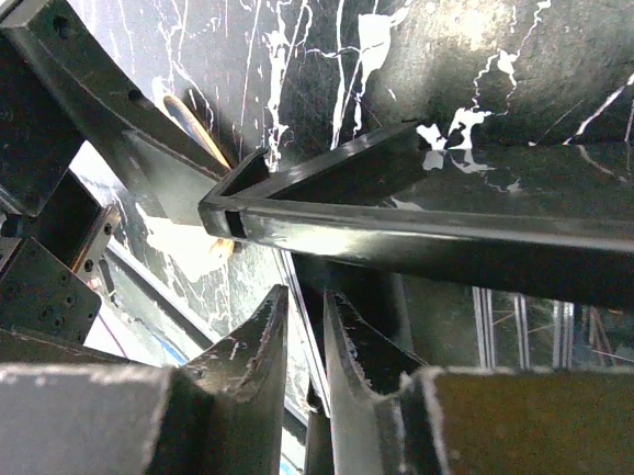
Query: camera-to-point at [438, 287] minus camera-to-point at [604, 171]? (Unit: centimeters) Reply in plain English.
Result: 6.2 centimetres farther.
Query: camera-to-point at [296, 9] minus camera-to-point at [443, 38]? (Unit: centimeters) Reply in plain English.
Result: 3.2 centimetres farther.
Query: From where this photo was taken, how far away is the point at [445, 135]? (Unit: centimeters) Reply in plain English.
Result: It's 14.1 centimetres away.
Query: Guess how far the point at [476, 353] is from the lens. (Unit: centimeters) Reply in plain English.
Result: About 16.0 centimetres from the camera.
